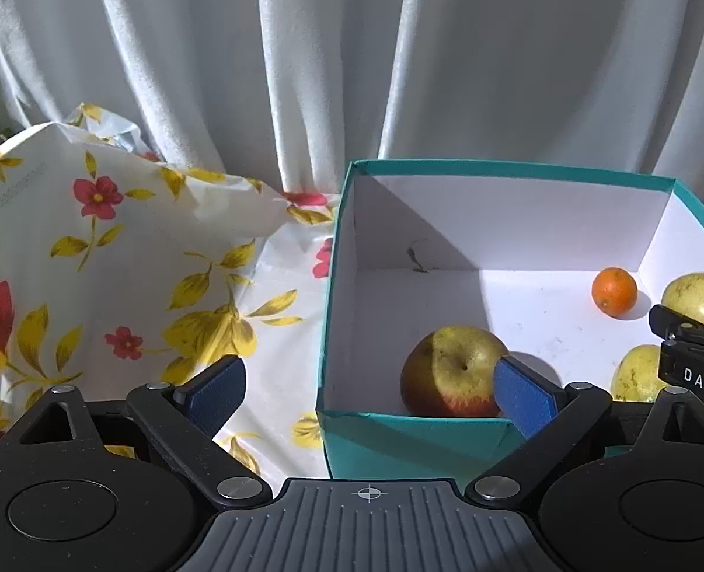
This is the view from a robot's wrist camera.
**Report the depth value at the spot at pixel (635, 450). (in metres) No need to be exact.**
I'd estimate 0.06 metres.

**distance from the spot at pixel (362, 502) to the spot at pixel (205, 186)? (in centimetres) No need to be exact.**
About 35 centimetres apart.

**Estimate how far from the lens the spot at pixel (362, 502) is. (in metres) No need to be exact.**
0.06 metres from the camera.

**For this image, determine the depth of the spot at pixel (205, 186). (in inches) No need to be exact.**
Close to 14 inches.

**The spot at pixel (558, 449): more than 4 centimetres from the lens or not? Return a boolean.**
true

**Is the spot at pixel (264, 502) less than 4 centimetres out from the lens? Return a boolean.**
false

